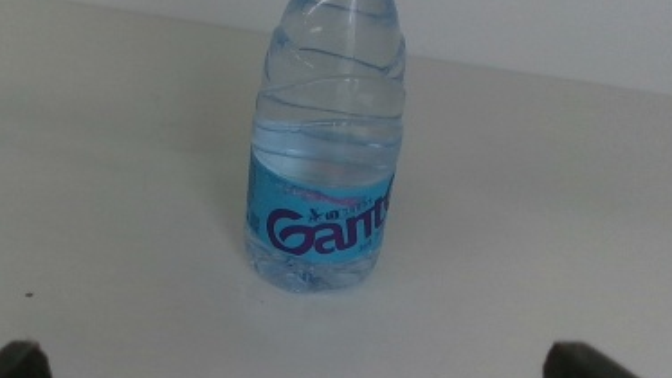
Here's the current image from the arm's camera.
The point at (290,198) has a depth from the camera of 33.6 cm.
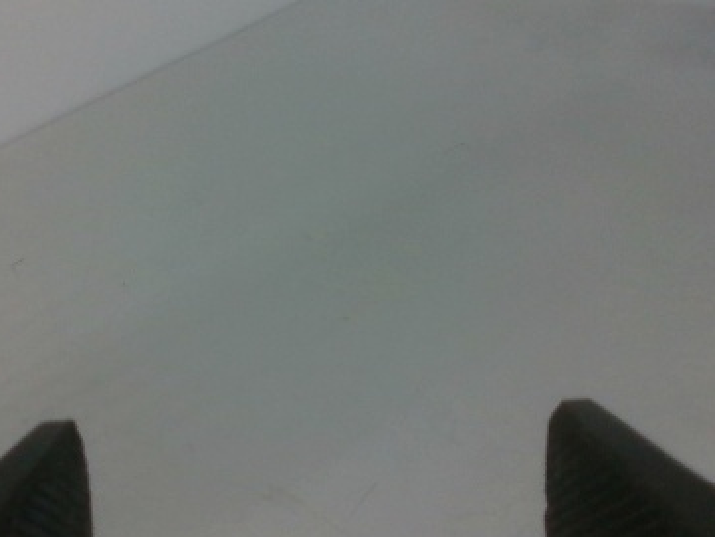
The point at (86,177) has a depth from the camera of 58.0 cm.
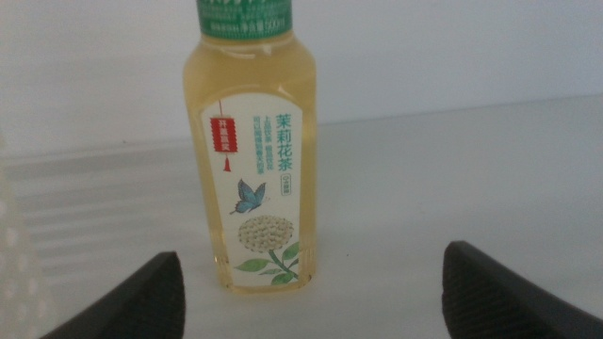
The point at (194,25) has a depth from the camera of 35.9 cm.
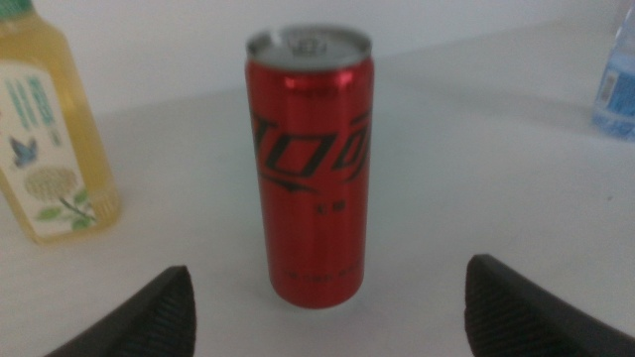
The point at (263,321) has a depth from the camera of 25.0 cm.
